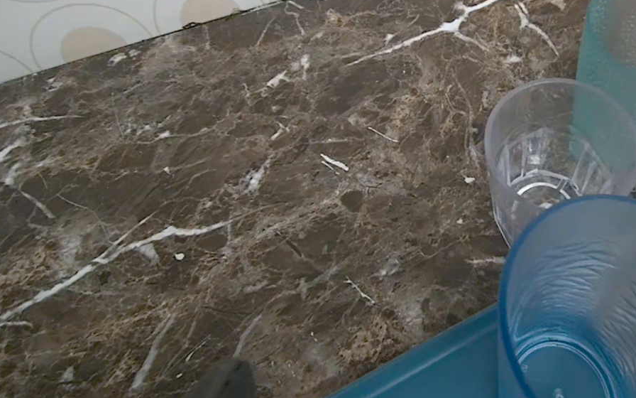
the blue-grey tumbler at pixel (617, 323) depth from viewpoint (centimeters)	22.4
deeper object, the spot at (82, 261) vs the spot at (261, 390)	spot at (82, 261)
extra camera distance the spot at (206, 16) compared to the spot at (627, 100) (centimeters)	28.7
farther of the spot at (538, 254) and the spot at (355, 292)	spot at (355, 292)
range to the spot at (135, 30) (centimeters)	51.9
